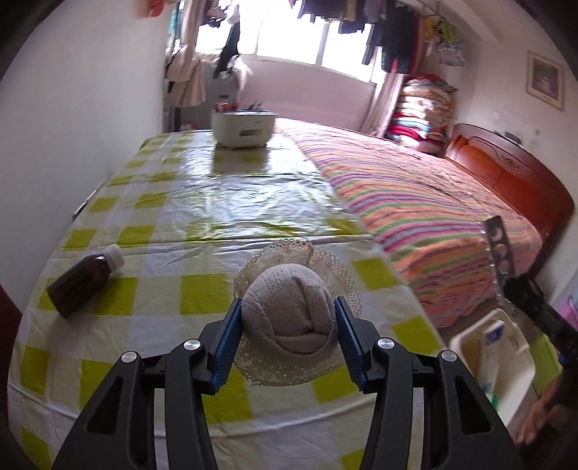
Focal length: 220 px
<question>is the spot at (269, 78) behind the spot at (292, 228) depth-wise</question>
<answer>yes</answer>
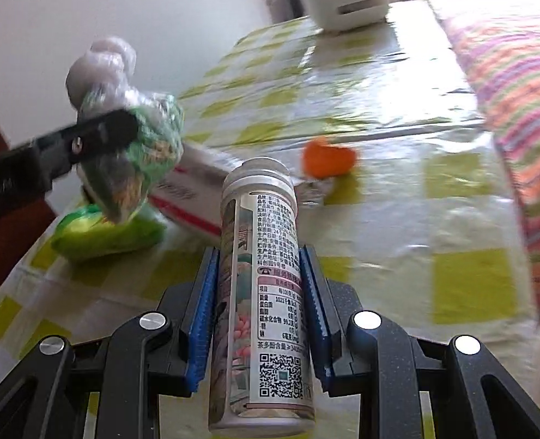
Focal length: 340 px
<question>is the spot at (6, 43) behind the spot at (281, 262) depth-wise</question>
<answer>yes</answer>
